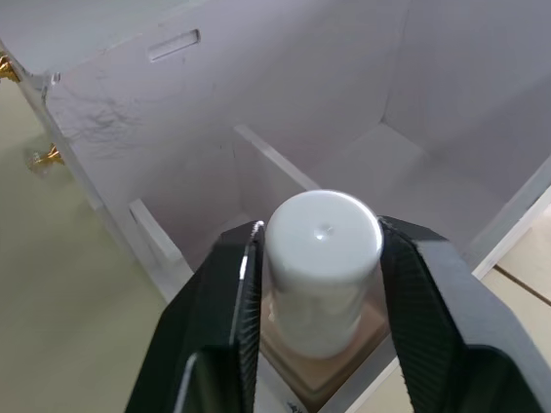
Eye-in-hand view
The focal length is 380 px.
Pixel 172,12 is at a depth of 13.1 cm.
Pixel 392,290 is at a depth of 8.7 cm.
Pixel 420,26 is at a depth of 19.7 cm.
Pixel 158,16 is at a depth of 13.4 cm.
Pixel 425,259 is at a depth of 7.2 cm.
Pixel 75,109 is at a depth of 11.9 cm.
